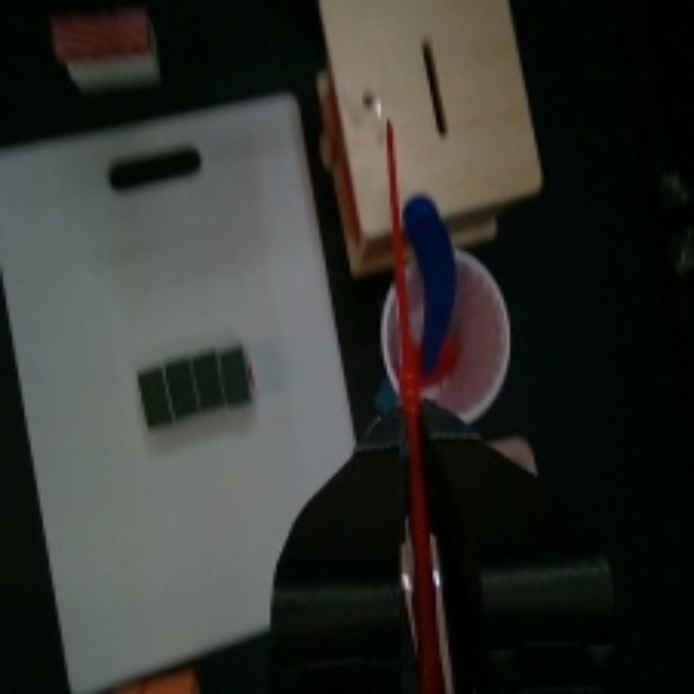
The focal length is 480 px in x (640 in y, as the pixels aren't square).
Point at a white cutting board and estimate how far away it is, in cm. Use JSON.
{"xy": [164, 545], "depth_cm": 42.9}
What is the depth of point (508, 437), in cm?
48.7
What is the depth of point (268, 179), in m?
0.453
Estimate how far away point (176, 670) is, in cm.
42.8
